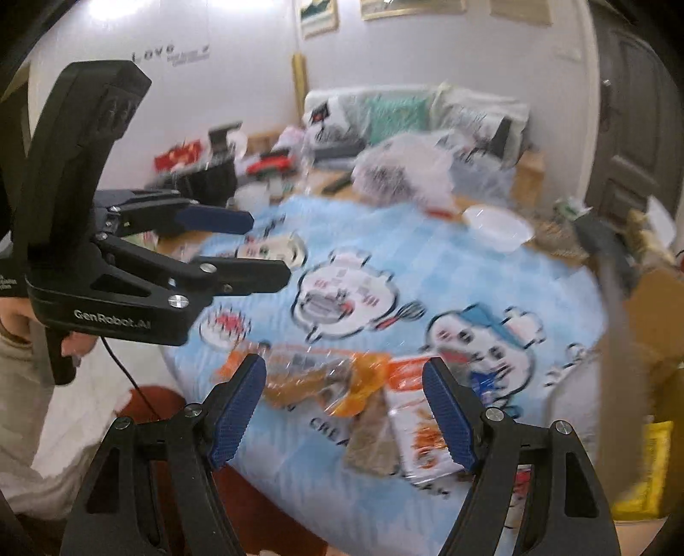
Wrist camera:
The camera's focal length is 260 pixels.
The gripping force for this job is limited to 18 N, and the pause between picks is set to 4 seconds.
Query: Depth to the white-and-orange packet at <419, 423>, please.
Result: The depth is 19.9 centimeters.
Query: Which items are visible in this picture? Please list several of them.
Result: Grippers, snack packets, table, cartoon tablecloth, white bowl, cardboard box, door
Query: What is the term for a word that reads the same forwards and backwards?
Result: A palindrome
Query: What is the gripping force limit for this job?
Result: The gripping force limit is 18 N.
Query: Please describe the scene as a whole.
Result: A table with a light blue cartoon-patterned cover stands in a cluttered room, with several packets lying near its front edge. A hand holds a black gripper device at the left, and the jaws of another gripper extend from the bottom of the view. An open cardboard box is at the right, while cushions, a pale wall and a dark door appear in the background.
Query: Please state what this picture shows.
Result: The picture shows a table with a blue cartoon-patterned cover and several packets on it, with black gripper devices in the foreground.
